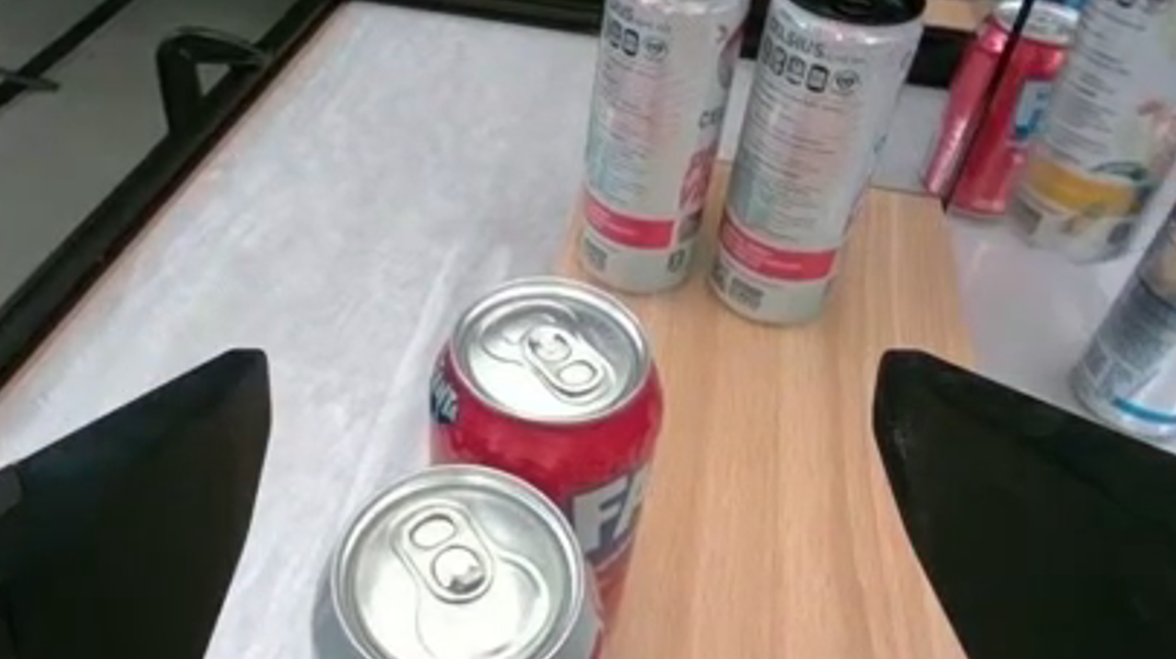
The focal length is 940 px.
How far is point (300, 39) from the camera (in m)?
0.730
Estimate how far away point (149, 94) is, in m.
2.361
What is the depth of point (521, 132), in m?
0.645
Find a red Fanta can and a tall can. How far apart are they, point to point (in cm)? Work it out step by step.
Red Fanta can: at (544, 378), depth ≈ 24.7 cm
Tall can: at (840, 36), depth ≈ 33.9 cm
Difference across the image ≈ 15.7 cm
Depth difference = 33.9 − 24.7 = 9.2 cm
Distance = √(difference across the image² + depth difference²) = √(15.7² + 9.2²) = 18.2 cm
